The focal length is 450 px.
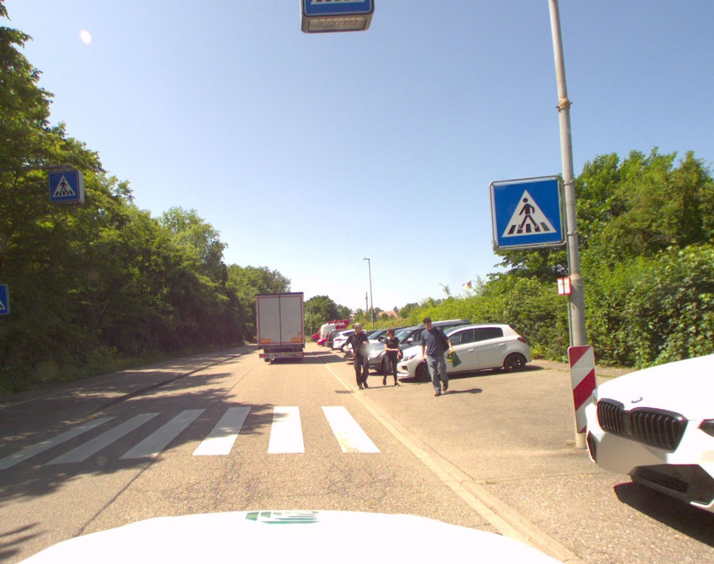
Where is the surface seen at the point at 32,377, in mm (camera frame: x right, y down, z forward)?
(-12438, 3523, 15267)

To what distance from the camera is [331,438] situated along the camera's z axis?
6.57m

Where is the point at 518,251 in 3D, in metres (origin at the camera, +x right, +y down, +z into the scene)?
(8.89, -1.55, 28.63)

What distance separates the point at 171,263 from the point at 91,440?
117 ft

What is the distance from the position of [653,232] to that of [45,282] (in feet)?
73.5

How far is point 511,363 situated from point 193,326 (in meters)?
33.9

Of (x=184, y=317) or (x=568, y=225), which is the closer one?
(x=568, y=225)

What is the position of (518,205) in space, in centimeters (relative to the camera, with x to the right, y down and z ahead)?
(184, -86, 601)

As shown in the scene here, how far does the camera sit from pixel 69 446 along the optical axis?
619 centimetres

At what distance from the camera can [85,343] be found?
859 inches

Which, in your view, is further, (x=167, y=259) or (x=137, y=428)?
(x=167, y=259)

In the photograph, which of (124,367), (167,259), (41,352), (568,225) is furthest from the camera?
(167,259)

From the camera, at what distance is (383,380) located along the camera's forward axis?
14279 millimetres

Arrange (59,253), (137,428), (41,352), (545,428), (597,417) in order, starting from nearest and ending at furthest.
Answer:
(597,417)
(545,428)
(137,428)
(41,352)
(59,253)

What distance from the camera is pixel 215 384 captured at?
14575 millimetres

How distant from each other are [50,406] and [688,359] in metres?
12.5

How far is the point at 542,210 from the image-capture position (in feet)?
19.7

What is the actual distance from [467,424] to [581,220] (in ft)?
70.3

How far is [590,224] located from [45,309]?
2606 cm

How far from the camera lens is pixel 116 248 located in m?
28.2

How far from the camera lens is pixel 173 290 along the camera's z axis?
36233 millimetres

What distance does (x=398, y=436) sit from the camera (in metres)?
6.83

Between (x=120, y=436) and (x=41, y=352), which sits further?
(x=41, y=352)
